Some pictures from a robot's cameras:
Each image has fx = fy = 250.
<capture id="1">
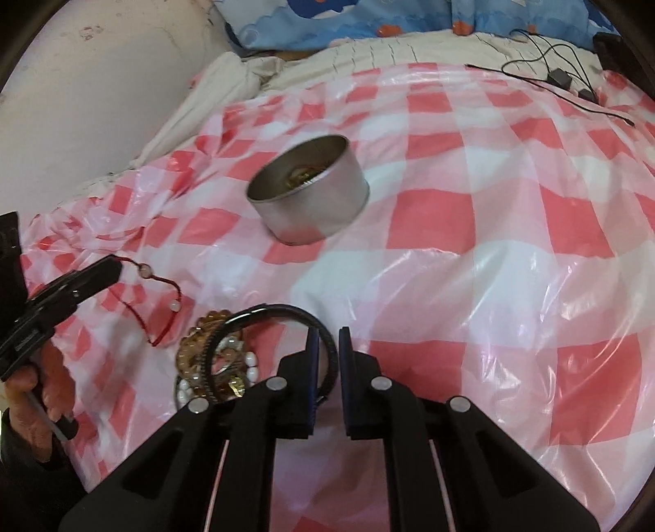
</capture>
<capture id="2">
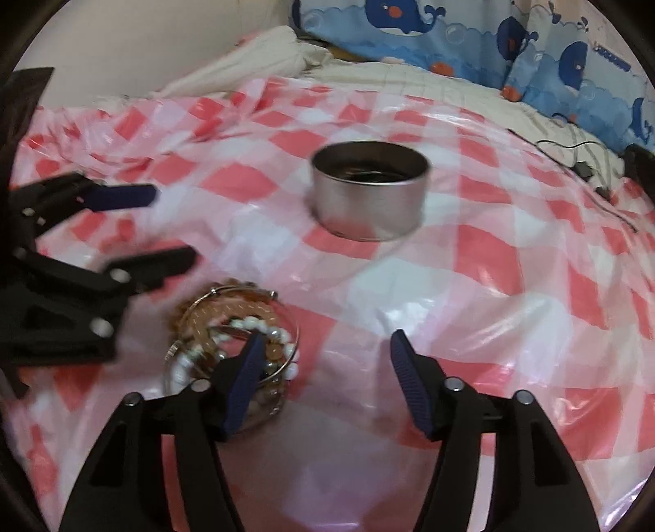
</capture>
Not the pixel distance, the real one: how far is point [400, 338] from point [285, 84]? 23.3 inches.
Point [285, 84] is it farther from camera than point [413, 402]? Yes.
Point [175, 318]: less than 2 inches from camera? No.
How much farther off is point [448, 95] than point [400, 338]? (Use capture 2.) 14.3 inches.
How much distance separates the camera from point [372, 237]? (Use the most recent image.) 7.3 inches.
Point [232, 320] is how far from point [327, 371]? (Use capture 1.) 2.7 inches.
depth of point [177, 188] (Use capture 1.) 13.8 inches.
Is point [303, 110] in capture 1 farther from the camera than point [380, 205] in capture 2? Yes.
